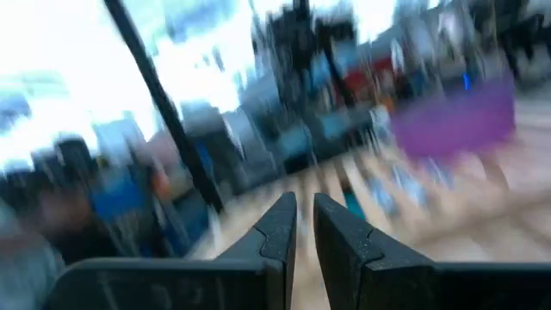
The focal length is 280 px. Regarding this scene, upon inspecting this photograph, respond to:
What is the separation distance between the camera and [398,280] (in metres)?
0.045

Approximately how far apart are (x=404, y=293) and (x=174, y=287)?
0.111 feet

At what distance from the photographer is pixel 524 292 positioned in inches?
1.39

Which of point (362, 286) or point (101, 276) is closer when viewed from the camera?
point (101, 276)

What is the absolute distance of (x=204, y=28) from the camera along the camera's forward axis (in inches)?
124.74

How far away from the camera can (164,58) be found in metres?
3.187

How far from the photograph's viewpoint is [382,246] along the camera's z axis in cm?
6.4

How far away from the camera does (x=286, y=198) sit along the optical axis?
0.321 feet

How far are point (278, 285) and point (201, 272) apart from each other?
2.6 centimetres

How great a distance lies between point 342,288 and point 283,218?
2.4cm

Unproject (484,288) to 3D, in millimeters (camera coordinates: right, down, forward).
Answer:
(26, 17, 35)

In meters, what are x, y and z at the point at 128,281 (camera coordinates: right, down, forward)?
(-0.019, 0.016, 0.036)

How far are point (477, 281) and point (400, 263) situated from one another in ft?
0.077

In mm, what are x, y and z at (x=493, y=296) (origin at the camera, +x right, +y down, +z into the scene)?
(27, 18, 36)

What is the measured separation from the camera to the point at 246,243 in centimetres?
6.7

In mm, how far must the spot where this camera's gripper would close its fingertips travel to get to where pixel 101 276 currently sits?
81

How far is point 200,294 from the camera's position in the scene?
3.6 cm

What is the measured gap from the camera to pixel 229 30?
317.8 centimetres

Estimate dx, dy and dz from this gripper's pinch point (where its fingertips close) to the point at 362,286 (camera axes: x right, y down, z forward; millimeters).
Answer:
(7, 9, -49)
